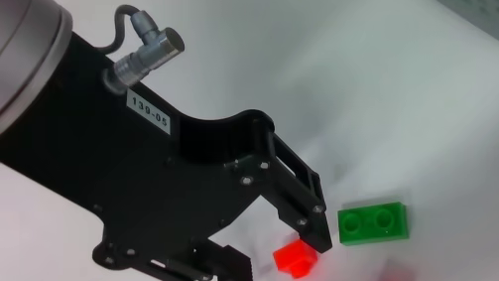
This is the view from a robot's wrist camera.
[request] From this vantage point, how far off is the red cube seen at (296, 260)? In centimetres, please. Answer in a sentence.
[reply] The red cube seen at (296, 260) appears at a camera distance of 28.2 centimetres.
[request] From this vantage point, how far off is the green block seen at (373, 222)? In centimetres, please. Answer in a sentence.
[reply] The green block seen at (373, 222) appears at a camera distance of 28.0 centimetres.
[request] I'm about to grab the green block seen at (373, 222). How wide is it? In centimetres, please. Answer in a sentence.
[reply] To grasp the green block seen at (373, 222), the gripper must open about 1.6 centimetres.
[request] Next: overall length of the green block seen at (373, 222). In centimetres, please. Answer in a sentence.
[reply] The estimate for the length of the green block seen at (373, 222) is 3.2 centimetres.
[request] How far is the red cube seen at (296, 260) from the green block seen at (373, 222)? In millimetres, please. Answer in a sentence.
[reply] The distance separating the red cube seen at (296, 260) and the green block seen at (373, 222) is roughly 40 millimetres.
